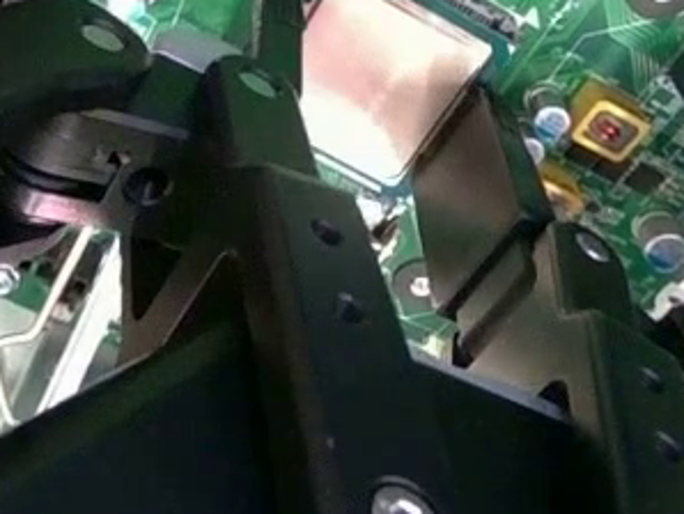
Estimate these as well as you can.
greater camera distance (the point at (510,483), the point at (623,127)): The point at (623,127)
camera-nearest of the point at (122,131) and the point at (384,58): The point at (122,131)
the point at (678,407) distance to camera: 99 mm
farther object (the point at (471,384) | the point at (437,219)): The point at (437,219)
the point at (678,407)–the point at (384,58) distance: 77 mm
